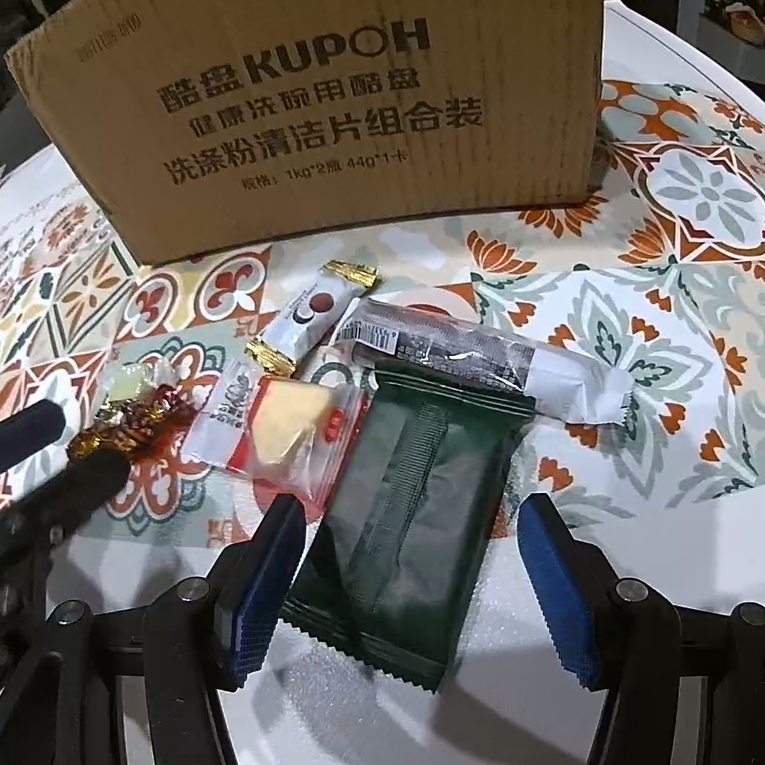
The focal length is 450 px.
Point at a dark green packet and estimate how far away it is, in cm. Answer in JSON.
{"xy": [386, 577], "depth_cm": 11.7}
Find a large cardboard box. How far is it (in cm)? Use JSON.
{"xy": [370, 47], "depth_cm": 12.0}
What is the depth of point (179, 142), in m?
0.15
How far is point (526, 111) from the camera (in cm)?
14.3
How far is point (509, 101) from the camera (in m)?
0.14
